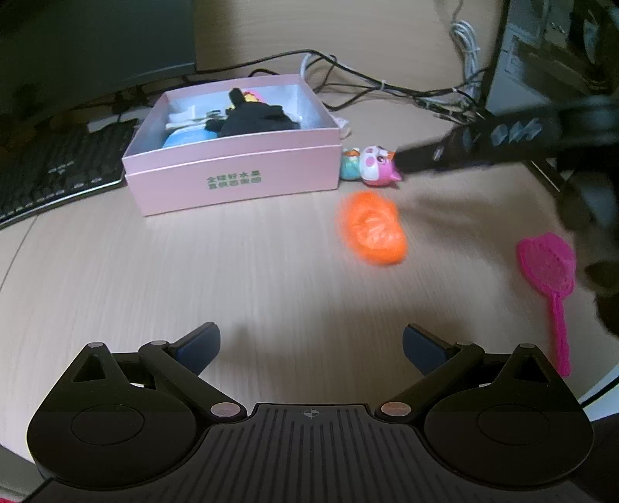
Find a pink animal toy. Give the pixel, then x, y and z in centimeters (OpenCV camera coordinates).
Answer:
(373, 166), at (6.1, -8.7, 26.4)

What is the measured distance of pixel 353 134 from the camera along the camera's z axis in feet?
1.195

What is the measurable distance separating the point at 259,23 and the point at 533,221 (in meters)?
0.501

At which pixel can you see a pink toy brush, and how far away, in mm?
[549,279], 216 mm

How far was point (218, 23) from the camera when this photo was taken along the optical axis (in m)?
0.344

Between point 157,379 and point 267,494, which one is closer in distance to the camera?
point 267,494

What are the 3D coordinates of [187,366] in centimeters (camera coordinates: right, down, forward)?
(-4.7, 4.2, 10.0)

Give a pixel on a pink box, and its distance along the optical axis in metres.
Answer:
(236, 165), 0.233 metres

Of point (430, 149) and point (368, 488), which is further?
point (430, 149)

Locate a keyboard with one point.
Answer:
(54, 170)

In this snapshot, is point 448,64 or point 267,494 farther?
point 448,64

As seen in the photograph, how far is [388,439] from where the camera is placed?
5.1cm

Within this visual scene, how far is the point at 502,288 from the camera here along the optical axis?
212 millimetres

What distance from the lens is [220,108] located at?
35.2cm

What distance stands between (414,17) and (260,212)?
1.534 ft

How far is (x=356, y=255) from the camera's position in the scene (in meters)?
0.229

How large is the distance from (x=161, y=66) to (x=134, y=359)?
0.378m

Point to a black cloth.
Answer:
[255, 118]

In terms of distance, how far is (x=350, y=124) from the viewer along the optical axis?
0.386 meters

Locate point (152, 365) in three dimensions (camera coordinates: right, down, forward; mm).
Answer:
(-50, 34, 78)

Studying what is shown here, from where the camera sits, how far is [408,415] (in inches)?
2.32

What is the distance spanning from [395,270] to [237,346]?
13.0 cm
